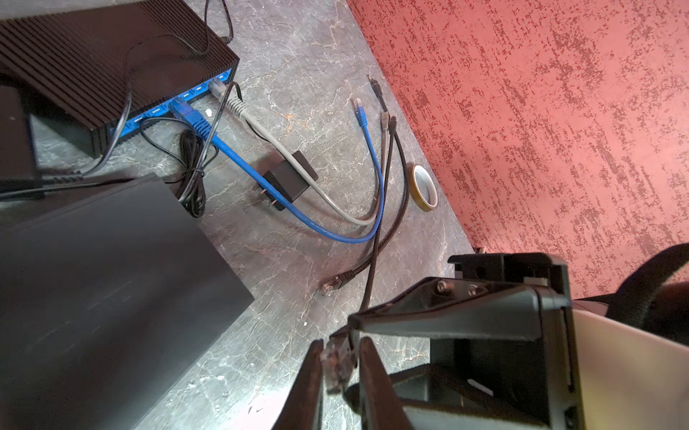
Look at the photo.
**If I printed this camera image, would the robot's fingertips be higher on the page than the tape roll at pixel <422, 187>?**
No.

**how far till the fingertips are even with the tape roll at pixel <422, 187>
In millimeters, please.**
399 millimeters or so.

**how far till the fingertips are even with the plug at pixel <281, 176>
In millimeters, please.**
155 millimeters or so.

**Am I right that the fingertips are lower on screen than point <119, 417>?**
No.

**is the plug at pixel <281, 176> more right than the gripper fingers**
no

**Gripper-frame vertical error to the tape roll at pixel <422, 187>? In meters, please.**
For the arm to point straight at the tape roll at pixel <422, 187>, its up/down shift in the tool frame is 0.089 meters down.

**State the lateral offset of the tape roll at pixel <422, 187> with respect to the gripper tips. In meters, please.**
For the tape roll at pixel <422, 187>: 0.168 meters right.

